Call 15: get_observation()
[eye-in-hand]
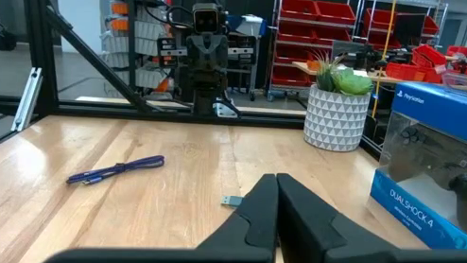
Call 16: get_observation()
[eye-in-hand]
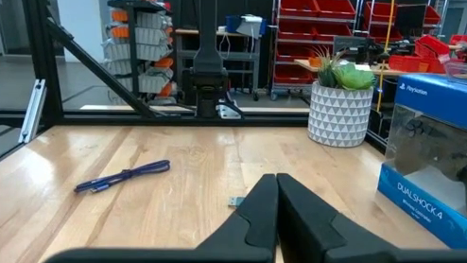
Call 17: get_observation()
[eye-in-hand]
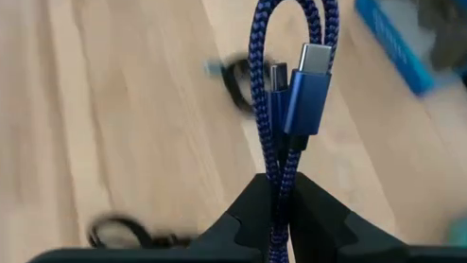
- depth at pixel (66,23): 0.480 m
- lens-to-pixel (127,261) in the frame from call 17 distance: 0.035 m
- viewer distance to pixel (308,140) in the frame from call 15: 0.677 m
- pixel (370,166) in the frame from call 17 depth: 0.374 m
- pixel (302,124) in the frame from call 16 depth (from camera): 0.772 m
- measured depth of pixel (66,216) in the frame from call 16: 0.393 m
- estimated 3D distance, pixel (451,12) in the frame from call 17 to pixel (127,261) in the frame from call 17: 0.373 m
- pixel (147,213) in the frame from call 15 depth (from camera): 0.392 m
